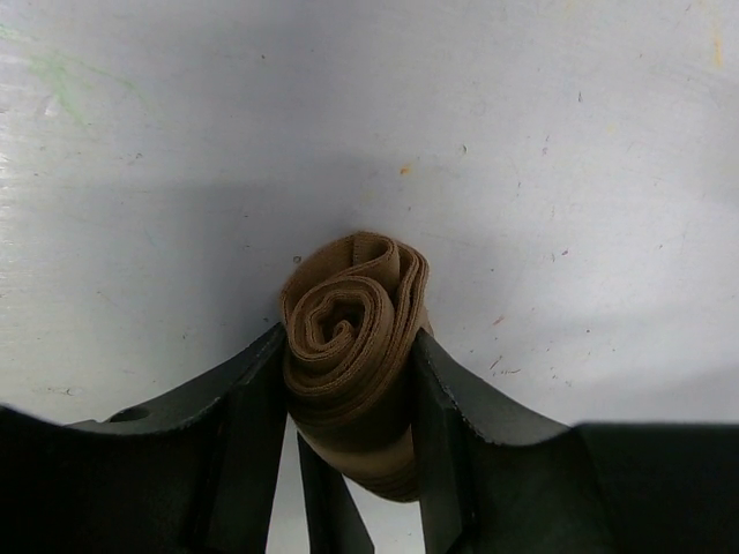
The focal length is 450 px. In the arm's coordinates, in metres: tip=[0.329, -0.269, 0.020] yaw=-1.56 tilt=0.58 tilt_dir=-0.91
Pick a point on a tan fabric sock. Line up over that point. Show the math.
Tan fabric sock: at (352, 299)
Going straight down, the gripper lands at: (349, 333)
Error right in the picture: about -0.003 m
Error up in the picture: about 0.018 m
Picture right, in the arm's axes = (cos(yaw), sin(yaw)) = (cos(-1.56), sin(-1.56)) = (0.011, -1.000)
Picture up, in the arm's axes = (-sin(yaw), cos(yaw)) = (1.000, 0.011)
Move = error right * picture right + error up * picture up = -0.003 * (0.011, -1.000) + 0.018 * (1.000, 0.011) = (0.018, 0.003) m
Target = tip + move = (0.329, -0.269) + (0.018, 0.003) = (0.347, -0.266) m
Distance to move = sqrt(0.018^2 + 0.003^2) = 0.018 m
Lined up already (within 0.02 m)? 0.018 < 0.02, so yes
